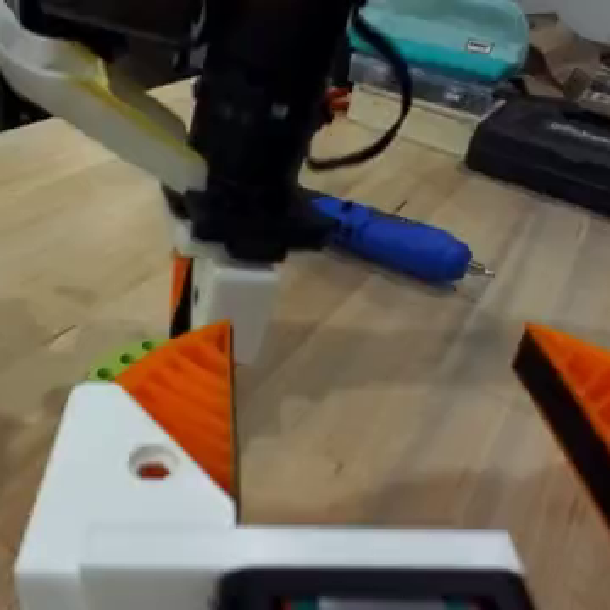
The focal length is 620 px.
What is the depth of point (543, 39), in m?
1.16
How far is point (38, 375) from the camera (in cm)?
40.3
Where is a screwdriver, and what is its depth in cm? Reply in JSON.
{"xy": [419, 251], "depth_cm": 53.1}
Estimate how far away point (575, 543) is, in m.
0.34
